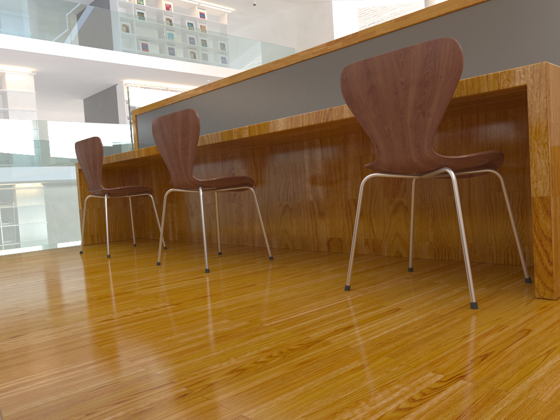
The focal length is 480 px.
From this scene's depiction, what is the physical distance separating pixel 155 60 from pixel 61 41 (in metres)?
1.69

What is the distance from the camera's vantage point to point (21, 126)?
7.78 m

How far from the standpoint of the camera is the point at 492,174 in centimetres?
178

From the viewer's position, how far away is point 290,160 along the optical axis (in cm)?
255

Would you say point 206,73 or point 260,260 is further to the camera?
point 206,73

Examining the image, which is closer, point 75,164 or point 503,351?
point 503,351

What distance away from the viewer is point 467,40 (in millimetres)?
1859

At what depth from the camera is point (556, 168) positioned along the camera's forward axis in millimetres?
1255

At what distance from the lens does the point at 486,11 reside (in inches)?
70.7

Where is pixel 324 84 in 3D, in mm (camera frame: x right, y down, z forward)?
(220, -620, 2397)

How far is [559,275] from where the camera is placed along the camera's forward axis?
1.26 metres

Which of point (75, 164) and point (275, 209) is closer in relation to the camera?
point (275, 209)

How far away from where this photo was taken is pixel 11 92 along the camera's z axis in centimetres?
867

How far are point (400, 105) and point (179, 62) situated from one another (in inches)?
355

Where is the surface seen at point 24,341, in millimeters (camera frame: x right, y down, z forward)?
(-618, 319, 1176)

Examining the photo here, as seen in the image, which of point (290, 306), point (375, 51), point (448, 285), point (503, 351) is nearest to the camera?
point (503, 351)

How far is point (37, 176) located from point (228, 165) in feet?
4.71

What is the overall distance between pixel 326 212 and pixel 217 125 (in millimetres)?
1069

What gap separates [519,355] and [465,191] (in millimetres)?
1071

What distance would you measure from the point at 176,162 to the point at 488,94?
4.32ft

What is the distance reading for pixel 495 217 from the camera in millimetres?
1785

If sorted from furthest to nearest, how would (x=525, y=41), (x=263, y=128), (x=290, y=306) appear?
(x=263, y=128), (x=525, y=41), (x=290, y=306)

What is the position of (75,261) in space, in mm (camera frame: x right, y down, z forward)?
(-1123, 281, 2667)
